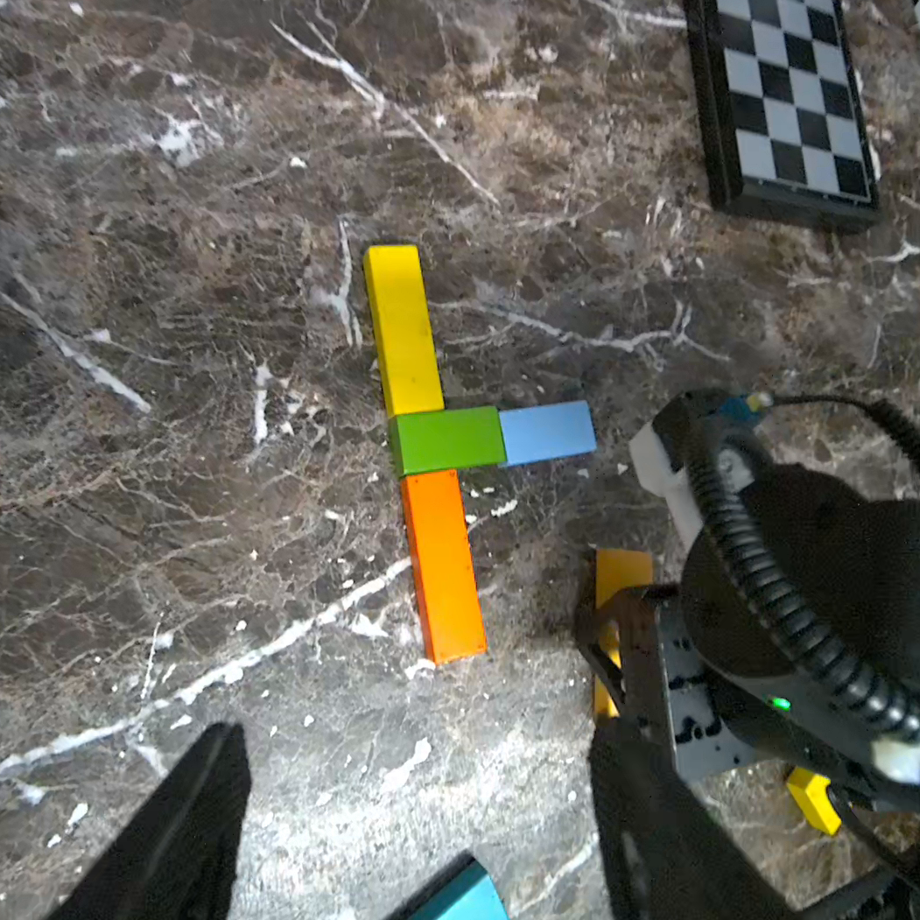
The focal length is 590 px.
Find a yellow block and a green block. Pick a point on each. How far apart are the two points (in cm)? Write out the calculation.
Yellow block: at (392, 260), depth ≈ 33.1 cm
Green block: at (456, 438), depth ≈ 32.0 cm
Gap across the image ≈ 10.0 cm
Depth gap = 33.1 - 32.0 = 1.1 cm
Total distance = √(gap across the image² + depth gap²) = √(10.0² + 1.1²) = 10.1 cm
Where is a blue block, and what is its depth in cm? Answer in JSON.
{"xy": [550, 431], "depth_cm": 33.9}
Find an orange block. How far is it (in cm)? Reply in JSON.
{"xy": [451, 614], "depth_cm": 30.0}
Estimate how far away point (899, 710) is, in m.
0.12
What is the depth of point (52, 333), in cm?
28.2
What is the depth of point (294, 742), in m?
0.28
